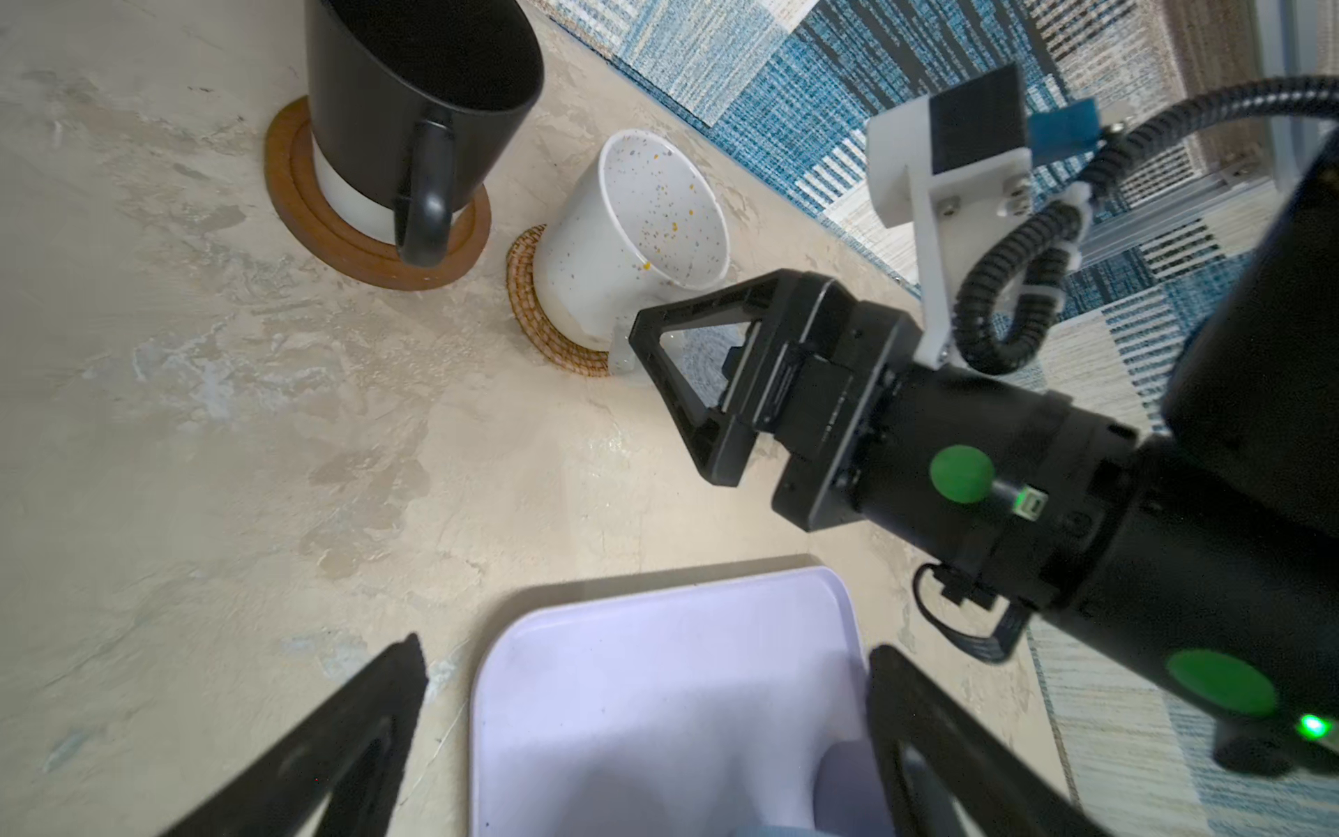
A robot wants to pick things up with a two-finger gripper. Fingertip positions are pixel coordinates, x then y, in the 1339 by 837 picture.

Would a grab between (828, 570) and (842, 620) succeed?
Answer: No

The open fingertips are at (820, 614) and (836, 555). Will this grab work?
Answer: Yes

